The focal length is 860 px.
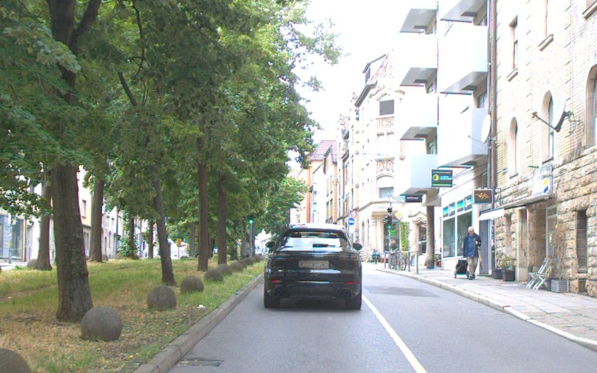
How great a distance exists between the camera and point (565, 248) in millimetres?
22546

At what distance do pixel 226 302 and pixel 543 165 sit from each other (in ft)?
40.7

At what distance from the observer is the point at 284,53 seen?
72.5ft

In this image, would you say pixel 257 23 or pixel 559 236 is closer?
pixel 257 23

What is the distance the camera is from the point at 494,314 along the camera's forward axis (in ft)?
57.6

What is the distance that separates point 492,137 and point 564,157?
818 centimetres

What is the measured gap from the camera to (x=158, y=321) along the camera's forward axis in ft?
41.9

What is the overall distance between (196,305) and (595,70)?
11.6m

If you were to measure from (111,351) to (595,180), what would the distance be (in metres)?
14.2

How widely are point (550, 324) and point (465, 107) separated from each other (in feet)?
73.7

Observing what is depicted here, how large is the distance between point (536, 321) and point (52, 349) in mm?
9778

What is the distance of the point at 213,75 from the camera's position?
44.1 ft

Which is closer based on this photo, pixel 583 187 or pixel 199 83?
pixel 199 83

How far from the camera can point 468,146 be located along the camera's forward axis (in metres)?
31.5

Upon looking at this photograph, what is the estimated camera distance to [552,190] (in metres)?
22.7

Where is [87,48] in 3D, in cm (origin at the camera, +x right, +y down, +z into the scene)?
(-297, -185, 1251)

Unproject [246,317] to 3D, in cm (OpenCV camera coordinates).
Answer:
(-93, 223, 1542)

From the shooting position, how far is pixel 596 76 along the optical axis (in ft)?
69.2

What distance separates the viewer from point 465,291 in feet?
77.7

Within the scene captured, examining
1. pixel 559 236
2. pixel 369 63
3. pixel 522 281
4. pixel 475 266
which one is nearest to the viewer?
pixel 559 236

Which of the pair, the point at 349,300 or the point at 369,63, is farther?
the point at 369,63

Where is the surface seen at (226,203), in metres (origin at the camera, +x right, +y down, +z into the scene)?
(-2.86, 0.65, 34.54)

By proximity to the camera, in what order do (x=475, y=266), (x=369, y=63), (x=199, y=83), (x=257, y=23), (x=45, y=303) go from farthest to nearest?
1. (x=369, y=63)
2. (x=475, y=266)
3. (x=257, y=23)
4. (x=45, y=303)
5. (x=199, y=83)
